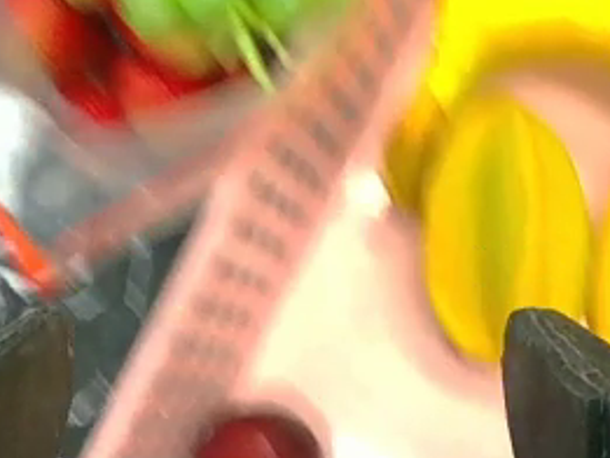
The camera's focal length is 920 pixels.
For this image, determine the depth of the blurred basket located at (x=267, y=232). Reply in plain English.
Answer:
The camera is 0.335 m from the blurred basket located at (x=267, y=232).
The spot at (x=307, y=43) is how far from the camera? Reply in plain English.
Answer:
Its depth is about 0.290 m.
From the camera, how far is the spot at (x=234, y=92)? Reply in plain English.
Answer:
About 0.312 m.
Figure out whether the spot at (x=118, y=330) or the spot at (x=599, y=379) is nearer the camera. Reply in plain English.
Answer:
The spot at (x=599, y=379) is nearer the lens.
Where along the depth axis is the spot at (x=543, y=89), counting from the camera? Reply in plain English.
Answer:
0.362 m.
